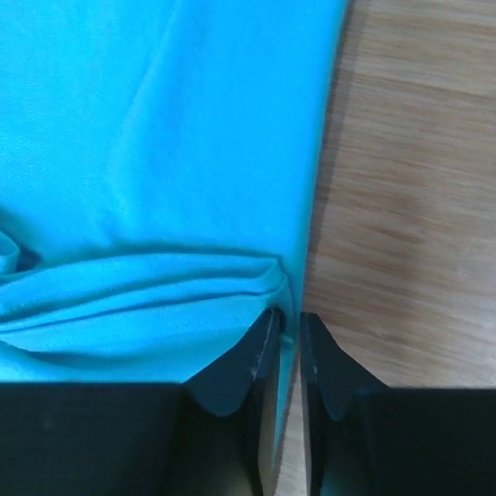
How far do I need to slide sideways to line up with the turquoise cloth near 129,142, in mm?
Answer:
About 55 mm to the left.
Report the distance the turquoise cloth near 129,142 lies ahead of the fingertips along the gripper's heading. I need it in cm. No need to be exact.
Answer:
5 cm from the fingertips.
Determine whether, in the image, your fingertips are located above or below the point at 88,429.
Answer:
The fingertips appear above the point at 88,429 in the image.
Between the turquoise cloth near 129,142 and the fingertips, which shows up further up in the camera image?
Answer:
The turquoise cloth near 129,142 is further up in the camera image.
